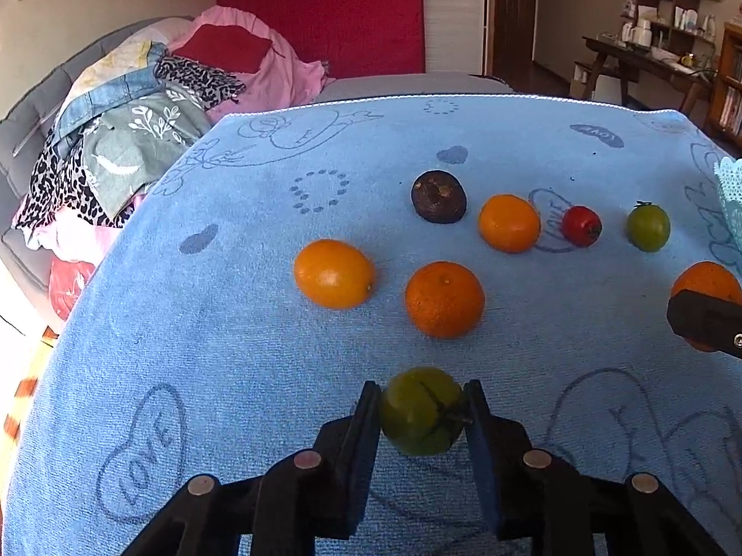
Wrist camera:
From which side should air be blown at the red tomato at column 579, row 223 to move it toward the photo's middle, left or right?
Answer: Right
Shove the red tomato at column 579, row 223 away from the dark brown round fruit at column 440, row 199: does it go right or left in this picture?
Answer: Right
